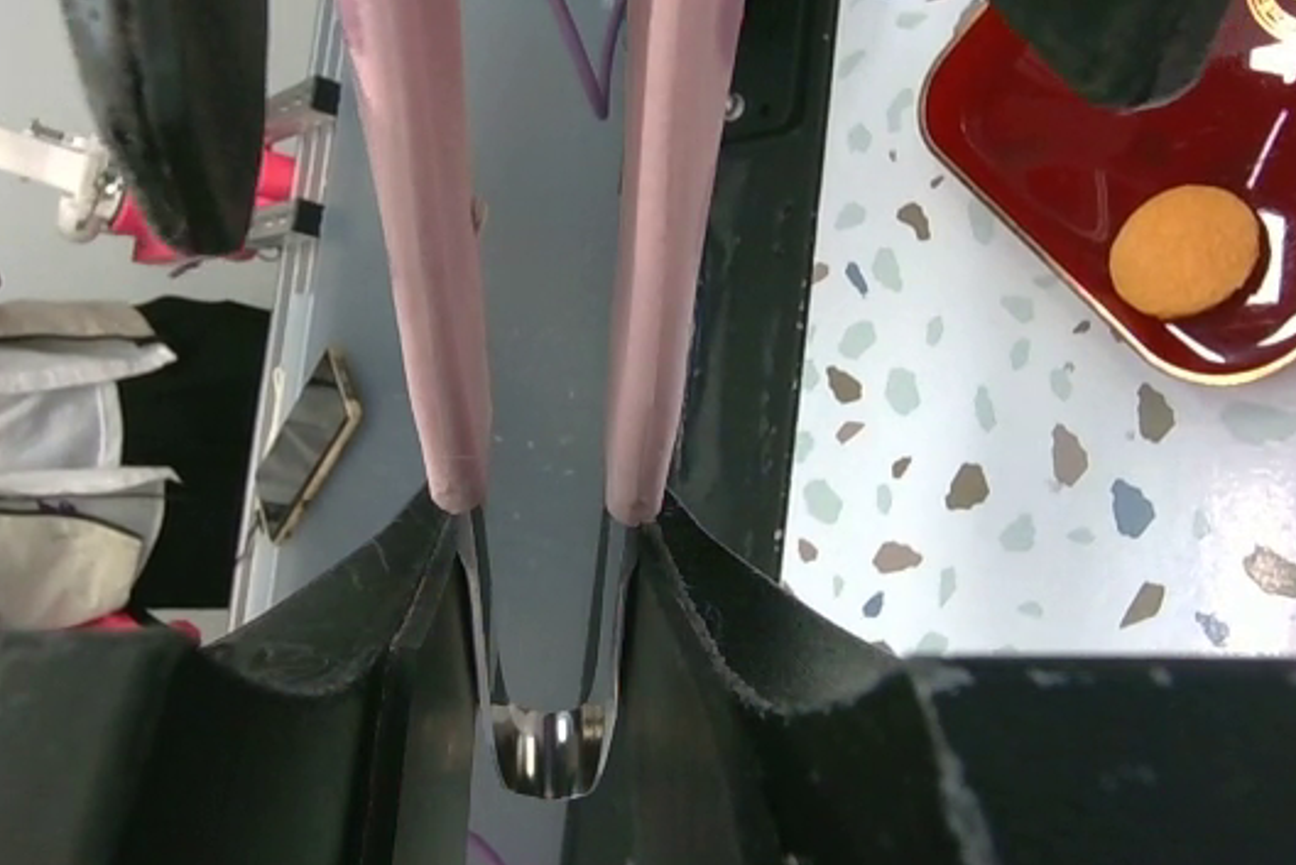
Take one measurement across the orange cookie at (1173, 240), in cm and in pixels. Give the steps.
Physical size ≈ 4.0 cm
Edge pixels: (1140, 207), (1228, 295)
Size in pixels = √((1228 − 1140)² + (295 − 207)²) = 124 px
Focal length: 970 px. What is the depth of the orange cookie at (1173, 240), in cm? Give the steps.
Distance = focal length × physical size / size in pixels = 970 × 4.0 / 124 = 31.3 cm
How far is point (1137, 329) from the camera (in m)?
0.30
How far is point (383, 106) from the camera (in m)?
0.07
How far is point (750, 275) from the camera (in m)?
0.45
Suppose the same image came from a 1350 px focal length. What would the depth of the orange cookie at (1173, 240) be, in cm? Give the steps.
Distance = focal length × physical size / size in pixels = 1350 × 4.0 / 124 = 43.5 cm
